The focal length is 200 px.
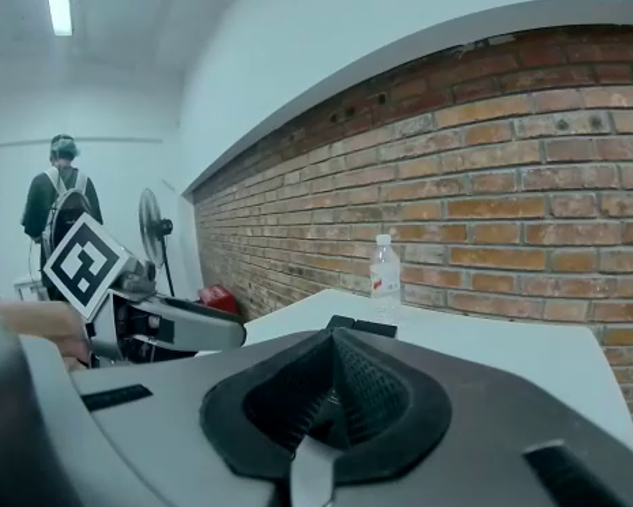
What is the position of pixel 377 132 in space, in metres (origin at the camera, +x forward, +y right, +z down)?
(0.534, 0.181, -0.359)

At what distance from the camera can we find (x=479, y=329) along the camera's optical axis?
388 mm

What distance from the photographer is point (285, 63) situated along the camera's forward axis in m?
0.566

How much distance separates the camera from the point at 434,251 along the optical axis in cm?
48.9

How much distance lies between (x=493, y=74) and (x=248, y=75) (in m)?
0.995

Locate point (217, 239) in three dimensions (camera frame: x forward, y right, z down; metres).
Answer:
(1.755, -0.888, -0.114)

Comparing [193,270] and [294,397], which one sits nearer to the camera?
[294,397]

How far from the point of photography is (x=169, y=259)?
2.274 m

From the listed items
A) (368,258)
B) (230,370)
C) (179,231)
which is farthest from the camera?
(179,231)

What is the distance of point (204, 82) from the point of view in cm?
127.2

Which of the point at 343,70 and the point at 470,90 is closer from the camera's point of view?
the point at 470,90

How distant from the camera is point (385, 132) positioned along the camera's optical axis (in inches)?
20.32

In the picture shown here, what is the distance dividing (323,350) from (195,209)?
270.1cm

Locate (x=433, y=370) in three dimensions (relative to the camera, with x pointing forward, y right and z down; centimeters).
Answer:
(6.8, 4.4, 4.6)

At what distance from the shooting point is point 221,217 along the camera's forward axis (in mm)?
1592

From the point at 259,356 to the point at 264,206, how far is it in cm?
104.6

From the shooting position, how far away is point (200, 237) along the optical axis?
2.253 meters

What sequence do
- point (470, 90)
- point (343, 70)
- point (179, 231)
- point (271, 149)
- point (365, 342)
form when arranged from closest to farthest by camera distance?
point (365, 342)
point (470, 90)
point (343, 70)
point (271, 149)
point (179, 231)

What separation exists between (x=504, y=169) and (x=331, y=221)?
550 mm

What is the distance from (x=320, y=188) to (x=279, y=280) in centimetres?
54.0

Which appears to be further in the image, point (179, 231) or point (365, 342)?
point (179, 231)

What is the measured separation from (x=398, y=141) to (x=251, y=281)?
1.184 metres

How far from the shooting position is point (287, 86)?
576 millimetres
